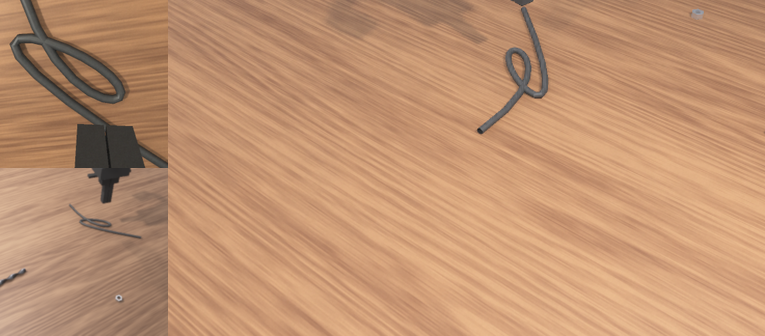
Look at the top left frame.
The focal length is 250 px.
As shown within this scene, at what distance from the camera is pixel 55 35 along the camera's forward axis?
0.565 ft

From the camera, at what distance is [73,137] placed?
0.681 feet

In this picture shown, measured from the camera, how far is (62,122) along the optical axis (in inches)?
7.96

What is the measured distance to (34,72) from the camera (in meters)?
0.18

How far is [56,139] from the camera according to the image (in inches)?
8.22

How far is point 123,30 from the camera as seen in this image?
0.558 ft

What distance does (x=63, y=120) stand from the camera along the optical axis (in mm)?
201
